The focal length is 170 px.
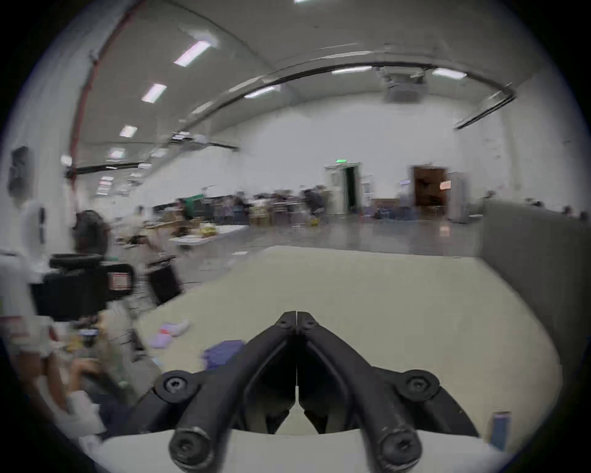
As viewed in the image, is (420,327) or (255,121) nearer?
(420,327)

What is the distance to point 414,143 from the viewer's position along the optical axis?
5.140m

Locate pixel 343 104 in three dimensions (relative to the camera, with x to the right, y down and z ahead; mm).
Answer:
(1937, -5398, 5636)

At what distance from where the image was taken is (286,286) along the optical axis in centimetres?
100.8

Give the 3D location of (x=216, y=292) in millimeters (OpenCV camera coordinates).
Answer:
(-483, 340, 970)

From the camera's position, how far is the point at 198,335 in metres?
0.599

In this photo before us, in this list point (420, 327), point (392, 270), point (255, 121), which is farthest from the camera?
point (255, 121)

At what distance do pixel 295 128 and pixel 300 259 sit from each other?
699.6 cm

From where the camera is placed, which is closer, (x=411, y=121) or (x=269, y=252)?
(x=269, y=252)

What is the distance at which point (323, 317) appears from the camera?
70.1 centimetres

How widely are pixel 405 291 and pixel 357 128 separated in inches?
275.28

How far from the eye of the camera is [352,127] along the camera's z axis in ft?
19.105

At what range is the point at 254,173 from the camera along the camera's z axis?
7.631m

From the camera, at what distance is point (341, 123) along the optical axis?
5913 millimetres

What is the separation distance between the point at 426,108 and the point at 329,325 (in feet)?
27.793

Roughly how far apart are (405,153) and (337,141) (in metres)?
2.760

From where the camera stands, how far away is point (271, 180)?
24.441ft

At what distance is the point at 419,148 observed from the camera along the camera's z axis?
5.115m

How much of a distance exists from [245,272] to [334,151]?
653.8 centimetres

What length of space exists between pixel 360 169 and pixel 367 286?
20.904 feet

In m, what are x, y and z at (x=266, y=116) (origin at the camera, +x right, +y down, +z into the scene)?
(-1.338, -5.497, 6.752)

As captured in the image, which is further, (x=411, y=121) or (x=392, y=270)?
(x=411, y=121)

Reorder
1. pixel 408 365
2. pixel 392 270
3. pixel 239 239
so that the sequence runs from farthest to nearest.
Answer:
1. pixel 239 239
2. pixel 392 270
3. pixel 408 365
